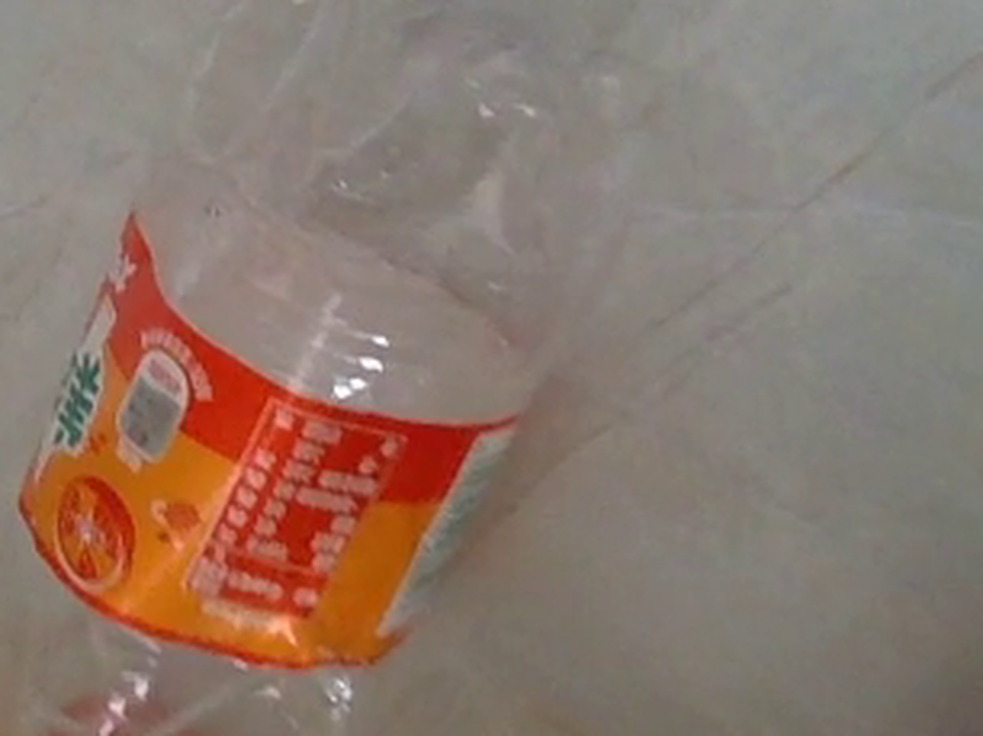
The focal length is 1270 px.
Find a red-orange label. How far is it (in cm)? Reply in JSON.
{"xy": [258, 522], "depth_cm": 15.1}
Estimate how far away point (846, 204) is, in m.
0.16
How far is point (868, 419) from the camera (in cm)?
16.6
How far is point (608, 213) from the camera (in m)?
0.18
